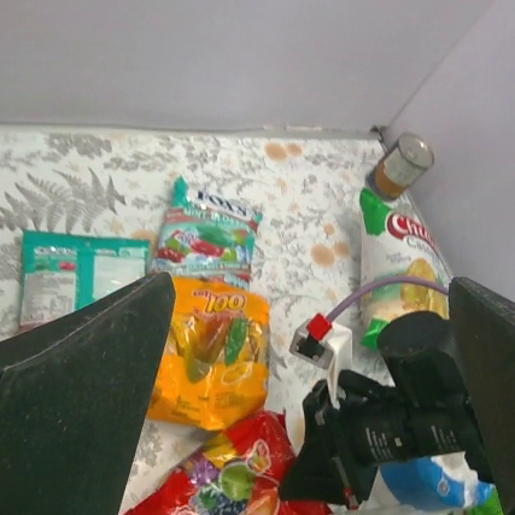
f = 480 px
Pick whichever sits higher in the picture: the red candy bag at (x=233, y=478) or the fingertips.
The fingertips.
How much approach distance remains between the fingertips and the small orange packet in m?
0.132 meters.
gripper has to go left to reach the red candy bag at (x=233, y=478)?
Yes.
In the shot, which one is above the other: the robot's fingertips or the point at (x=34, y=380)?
The robot's fingertips.
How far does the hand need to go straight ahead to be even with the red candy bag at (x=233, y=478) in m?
0.023 meters.
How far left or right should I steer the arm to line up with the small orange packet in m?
Left: 0.107 meters.
